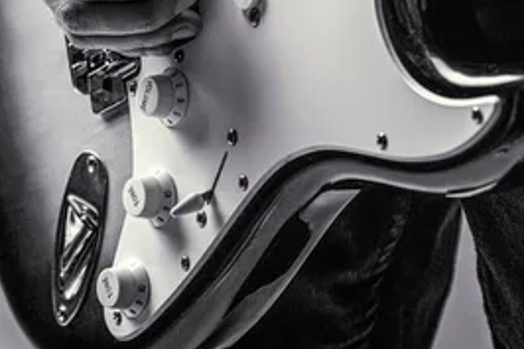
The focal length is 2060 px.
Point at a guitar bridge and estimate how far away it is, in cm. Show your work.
Pixel: (101, 75)
Opposite edges: (65, 50), (127, 95)
Span in pixels = sqrt((127 - 65)^2 + (95 - 50)^2) = 77 px
Real span ≈ 3.8 cm
Distance = focal length * real span / span in pixels = 2060 * 3.8 / 77 = 101.7 cm
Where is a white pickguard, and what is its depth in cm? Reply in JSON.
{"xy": [296, 24], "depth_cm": 91.7}
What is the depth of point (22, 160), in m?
1.10
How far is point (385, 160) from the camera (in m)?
0.86
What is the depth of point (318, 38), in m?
0.90
